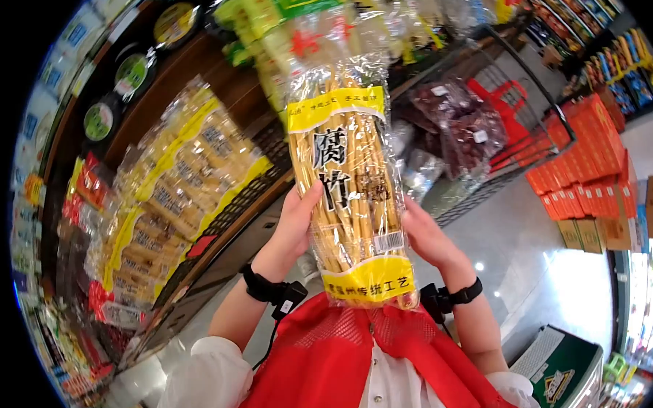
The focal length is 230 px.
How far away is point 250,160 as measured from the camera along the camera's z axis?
2.102 ft

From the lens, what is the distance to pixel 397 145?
661mm

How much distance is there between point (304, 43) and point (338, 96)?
28.3cm

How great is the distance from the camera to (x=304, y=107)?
304 millimetres

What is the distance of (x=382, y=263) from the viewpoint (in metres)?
0.282

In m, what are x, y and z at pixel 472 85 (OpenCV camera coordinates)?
(0.533, -0.463, 0.633)

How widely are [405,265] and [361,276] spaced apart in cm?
5.9

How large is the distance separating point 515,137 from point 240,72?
1.028 m

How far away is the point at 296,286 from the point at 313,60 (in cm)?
49.0

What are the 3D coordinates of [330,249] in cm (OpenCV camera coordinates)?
(0.6, 6.2, 30.1)

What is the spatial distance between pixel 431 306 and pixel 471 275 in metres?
0.079

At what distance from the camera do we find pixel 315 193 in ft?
0.981

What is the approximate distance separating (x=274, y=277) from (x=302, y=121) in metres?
0.229

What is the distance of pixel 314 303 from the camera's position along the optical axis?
43.7cm

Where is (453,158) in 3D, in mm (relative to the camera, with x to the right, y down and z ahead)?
(392, -148, 613)

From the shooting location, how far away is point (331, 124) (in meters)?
0.287

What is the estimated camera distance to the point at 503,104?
1.757ft

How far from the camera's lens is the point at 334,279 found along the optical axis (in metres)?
0.307
